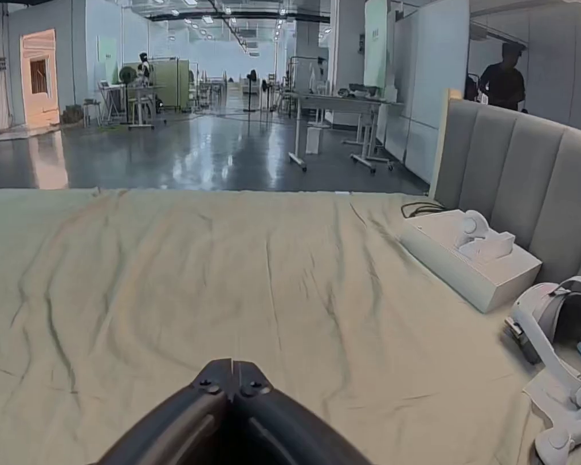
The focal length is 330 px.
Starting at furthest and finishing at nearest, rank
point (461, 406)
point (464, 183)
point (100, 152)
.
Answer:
point (100, 152)
point (464, 183)
point (461, 406)

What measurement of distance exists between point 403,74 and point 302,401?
405.0 centimetres

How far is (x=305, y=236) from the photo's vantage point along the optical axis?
768mm

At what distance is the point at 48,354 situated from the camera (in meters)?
0.34

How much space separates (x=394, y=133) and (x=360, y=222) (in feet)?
11.59

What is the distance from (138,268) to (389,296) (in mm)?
471

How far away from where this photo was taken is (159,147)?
392.3 cm

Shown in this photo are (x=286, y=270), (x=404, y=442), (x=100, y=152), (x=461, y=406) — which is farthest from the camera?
(x=100, y=152)

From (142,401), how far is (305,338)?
24.3 cm

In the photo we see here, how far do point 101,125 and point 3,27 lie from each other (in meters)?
3.88

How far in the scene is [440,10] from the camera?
7.910 feet

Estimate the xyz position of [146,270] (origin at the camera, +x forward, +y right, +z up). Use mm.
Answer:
(570, -269, -73)

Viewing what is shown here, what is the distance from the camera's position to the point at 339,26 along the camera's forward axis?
515.4 centimetres

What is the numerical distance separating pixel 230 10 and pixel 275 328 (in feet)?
25.09

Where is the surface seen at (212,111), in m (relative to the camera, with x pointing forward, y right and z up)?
(6.283, -1.550, 2.502)

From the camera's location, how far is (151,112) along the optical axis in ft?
18.13

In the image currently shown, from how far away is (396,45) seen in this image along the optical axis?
3.62m

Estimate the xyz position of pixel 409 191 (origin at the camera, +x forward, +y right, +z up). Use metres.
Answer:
(2.894, 1.101, 0.363)

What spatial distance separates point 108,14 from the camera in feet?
17.69

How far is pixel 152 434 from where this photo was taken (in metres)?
0.06

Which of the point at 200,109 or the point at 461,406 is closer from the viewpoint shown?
the point at 461,406

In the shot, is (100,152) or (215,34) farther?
(215,34)

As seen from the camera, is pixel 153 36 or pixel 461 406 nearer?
pixel 461 406
